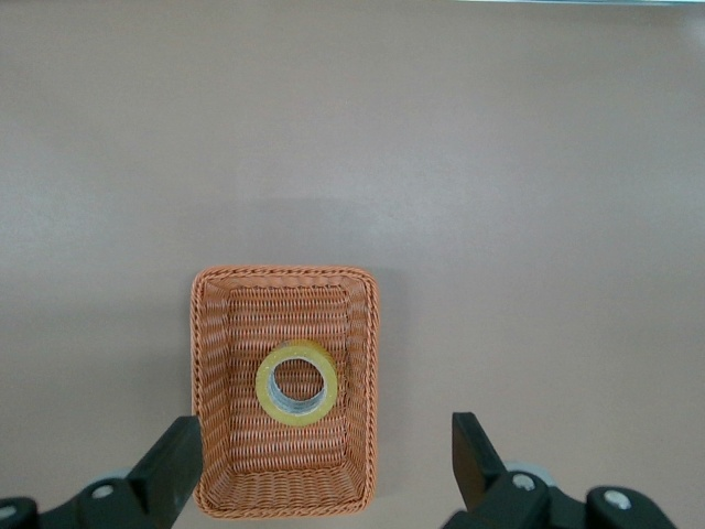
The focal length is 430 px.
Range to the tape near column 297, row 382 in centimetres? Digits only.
61.9
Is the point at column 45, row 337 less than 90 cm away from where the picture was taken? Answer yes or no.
Yes.
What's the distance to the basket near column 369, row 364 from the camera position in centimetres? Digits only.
56.7
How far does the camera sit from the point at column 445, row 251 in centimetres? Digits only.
62.9
